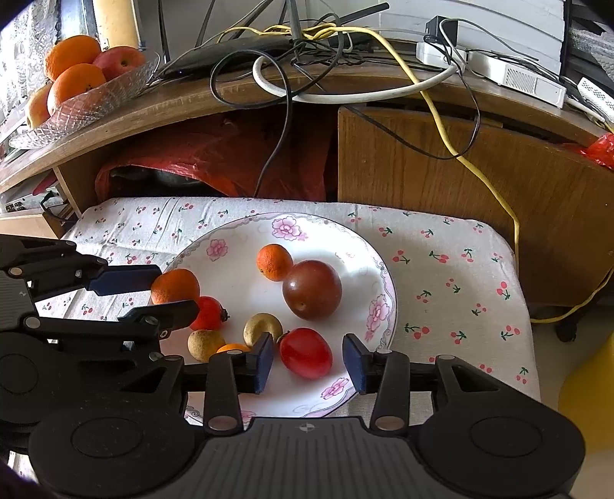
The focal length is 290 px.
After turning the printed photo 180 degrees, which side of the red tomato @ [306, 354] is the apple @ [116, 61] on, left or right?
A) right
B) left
A)
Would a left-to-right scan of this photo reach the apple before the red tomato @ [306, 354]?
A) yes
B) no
A)
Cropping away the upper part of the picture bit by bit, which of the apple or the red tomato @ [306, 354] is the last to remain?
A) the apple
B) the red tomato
B)
